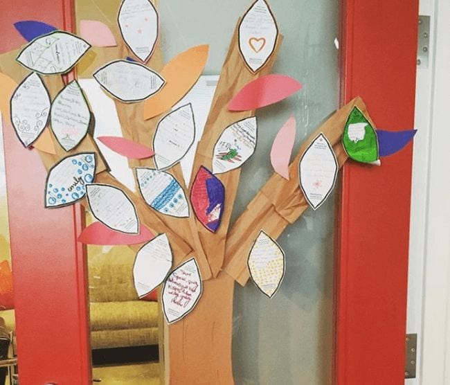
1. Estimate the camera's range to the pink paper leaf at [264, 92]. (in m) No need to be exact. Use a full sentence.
The pink paper leaf at [264, 92] appears at a camera distance of 1.7 m.
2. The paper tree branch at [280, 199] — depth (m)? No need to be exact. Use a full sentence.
Measured from the camera, the paper tree branch at [280, 199] is 1.8 m away.
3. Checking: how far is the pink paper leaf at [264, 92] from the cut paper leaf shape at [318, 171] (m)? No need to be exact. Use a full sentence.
The 3D distance between the pink paper leaf at [264, 92] and the cut paper leaf shape at [318, 171] comes to 0.2 m.
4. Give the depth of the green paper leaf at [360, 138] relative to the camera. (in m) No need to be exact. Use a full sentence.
Seen from the camera, the green paper leaf at [360, 138] lies at a depth of 1.8 m.
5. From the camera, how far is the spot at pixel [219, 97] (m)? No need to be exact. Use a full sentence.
The distance from the camera to the spot at pixel [219, 97] is 1.7 m.
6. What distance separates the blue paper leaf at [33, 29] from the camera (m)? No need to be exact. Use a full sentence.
Seen from the camera, the blue paper leaf at [33, 29] lies at a depth of 1.6 m.
